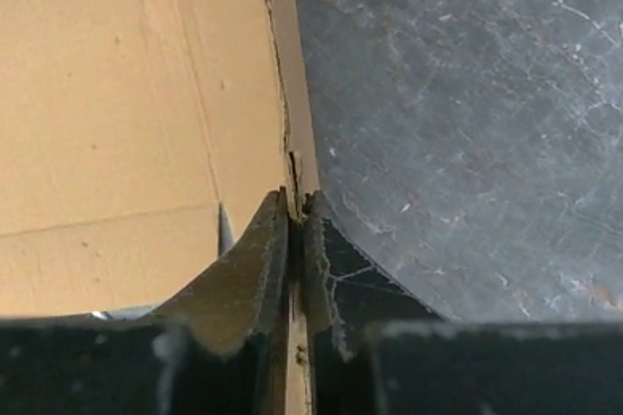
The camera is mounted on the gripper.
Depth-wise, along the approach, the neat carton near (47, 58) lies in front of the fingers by 7 in.
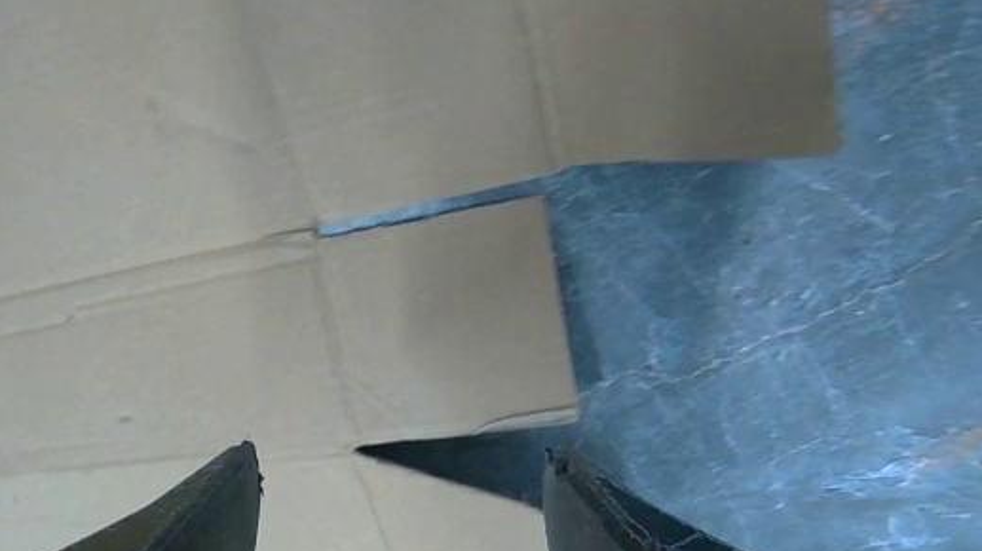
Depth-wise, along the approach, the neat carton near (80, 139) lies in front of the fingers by 4 in.
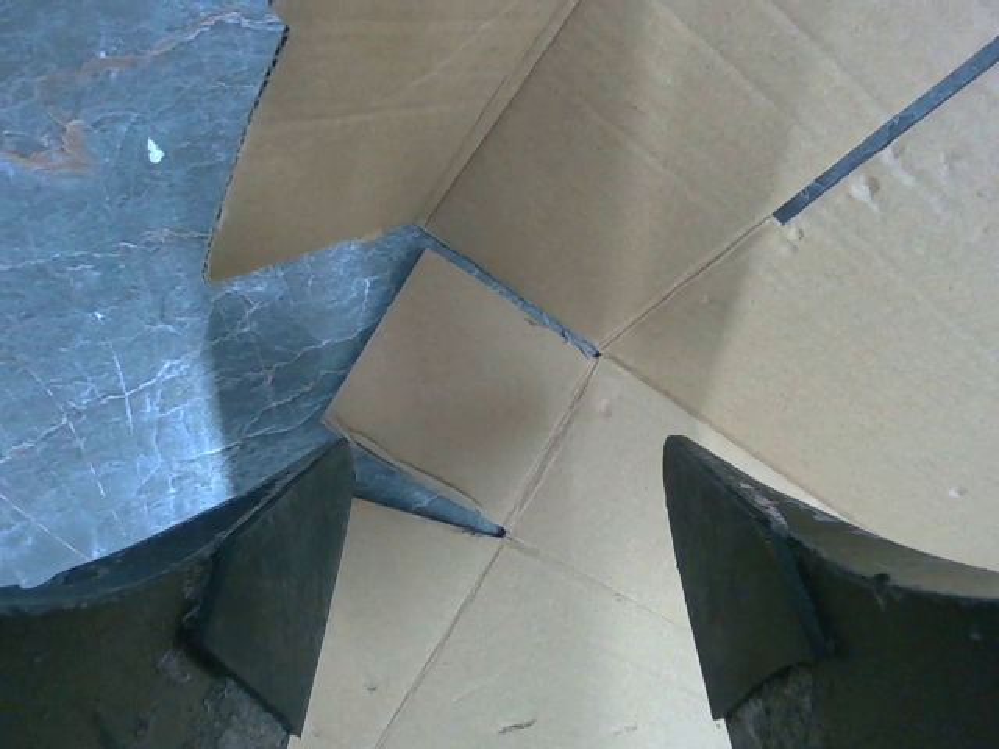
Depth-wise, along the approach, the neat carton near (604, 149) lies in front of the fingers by 3 in.
